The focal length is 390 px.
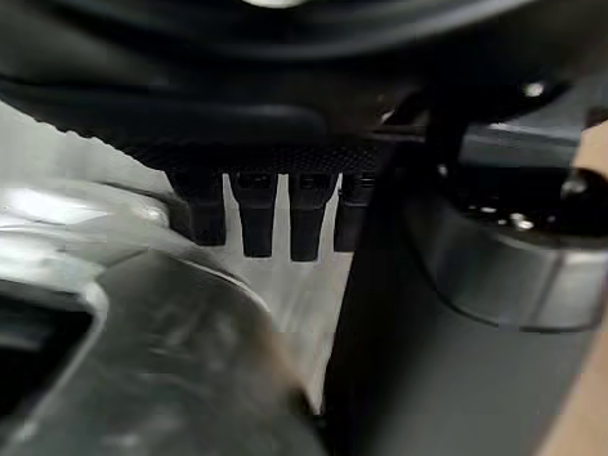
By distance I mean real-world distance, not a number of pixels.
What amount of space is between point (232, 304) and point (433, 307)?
73 mm

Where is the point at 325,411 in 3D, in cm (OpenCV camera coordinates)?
(0.5, 4.1, 8.5)

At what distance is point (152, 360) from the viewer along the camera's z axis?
8.8cm

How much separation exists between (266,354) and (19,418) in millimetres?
57

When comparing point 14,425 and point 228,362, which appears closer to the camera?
point 14,425

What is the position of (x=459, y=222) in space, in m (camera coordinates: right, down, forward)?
(0.022, -0.001, 0.055)

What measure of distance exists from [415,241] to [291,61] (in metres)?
0.03

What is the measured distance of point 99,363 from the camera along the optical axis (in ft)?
0.27

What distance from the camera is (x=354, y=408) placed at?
75 millimetres

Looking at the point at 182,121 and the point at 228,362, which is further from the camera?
the point at 228,362

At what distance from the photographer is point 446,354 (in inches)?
2.45

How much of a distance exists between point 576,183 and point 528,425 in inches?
1.63

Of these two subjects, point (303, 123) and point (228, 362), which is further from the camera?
point (228, 362)

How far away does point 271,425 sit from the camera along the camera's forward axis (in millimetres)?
80

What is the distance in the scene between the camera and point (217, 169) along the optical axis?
8.9cm

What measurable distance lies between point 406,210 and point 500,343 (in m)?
0.03

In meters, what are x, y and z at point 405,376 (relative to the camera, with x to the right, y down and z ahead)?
(0.017, 0.025, 0.066)

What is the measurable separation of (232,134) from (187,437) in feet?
0.18

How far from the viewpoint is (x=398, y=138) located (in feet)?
0.21

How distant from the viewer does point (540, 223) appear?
0.183ft

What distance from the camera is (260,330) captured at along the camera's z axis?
0.395 ft
